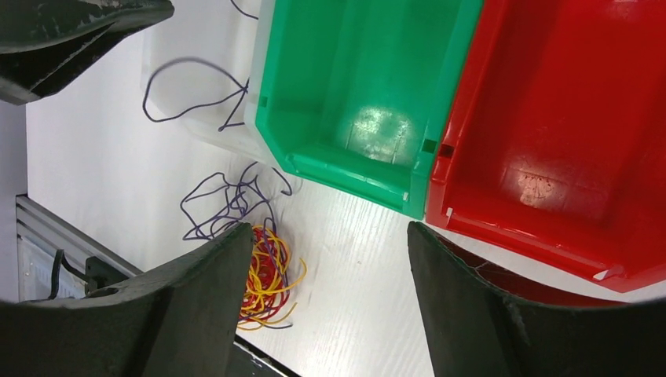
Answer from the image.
- Need depth of the spot at pixel (282, 298) from the camera. Give it in mm.
- About 327 mm
- The spot at pixel (149, 265) is how far from the camera? Give it in mm.
- About 440 mm
- Estimate the distance between the camera and the spot at pixel (22, 95). Give it in mm.
- About 146 mm
- Depth of the spot at pixel (44, 239) minus depth of the spot at pixel (321, 221)? Give it in mm.
- About 237 mm
- The spot at pixel (413, 349) vs the spot at pixel (148, 293): is the first one farther from the camera?
- Yes
